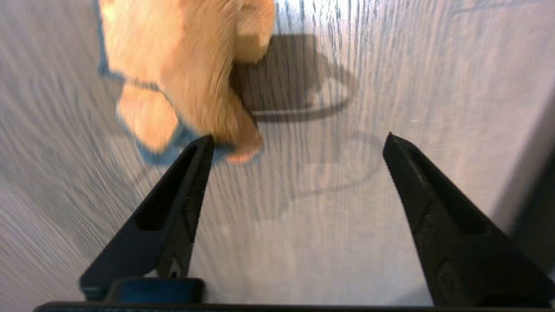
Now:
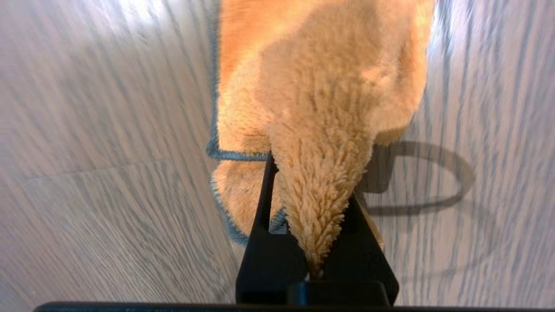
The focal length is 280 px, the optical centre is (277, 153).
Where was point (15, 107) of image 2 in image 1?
out of view
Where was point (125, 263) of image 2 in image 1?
[32, 192]
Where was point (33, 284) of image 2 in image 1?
out of view
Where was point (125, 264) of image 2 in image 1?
[33, 194]
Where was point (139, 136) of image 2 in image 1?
[27, 52]
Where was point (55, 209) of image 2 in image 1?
out of view
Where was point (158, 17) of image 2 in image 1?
out of view
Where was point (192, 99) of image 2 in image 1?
[82, 13]
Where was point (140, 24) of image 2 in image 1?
out of view
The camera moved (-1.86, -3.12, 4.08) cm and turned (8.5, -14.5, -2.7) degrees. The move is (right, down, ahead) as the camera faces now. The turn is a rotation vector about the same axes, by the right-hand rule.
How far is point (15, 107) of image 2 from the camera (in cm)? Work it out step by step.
In image 1: out of view, so can't triangulate
Depth ≈ 19.1 cm
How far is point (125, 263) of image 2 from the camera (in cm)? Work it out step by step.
In image 1: (32, 192)
Lens distortion: small
With the camera's turn undone = (32, 192) rotated by (-8.5, 14.5, 2.7) degrees = (130, 217)
Parallax in y = 217 − 263 = -46 px
Pixels from centre = 217 − 153 = 64 px
Depth = (focal length × move down − pixels from centre × move ahead) / parallax = (280 × (-3.12) − 64 × 4.08) / (-46) = (-873.6 − 261.12) / (-46) = -1134.72 / (-46) = 24.7 cm
